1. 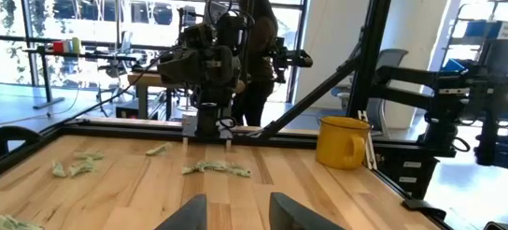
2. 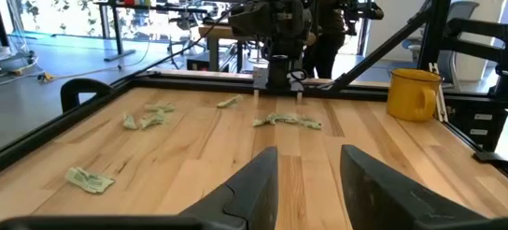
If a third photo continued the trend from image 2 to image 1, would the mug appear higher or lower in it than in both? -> lower
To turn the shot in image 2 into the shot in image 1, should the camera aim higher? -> yes
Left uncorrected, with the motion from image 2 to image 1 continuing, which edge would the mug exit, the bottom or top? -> bottom
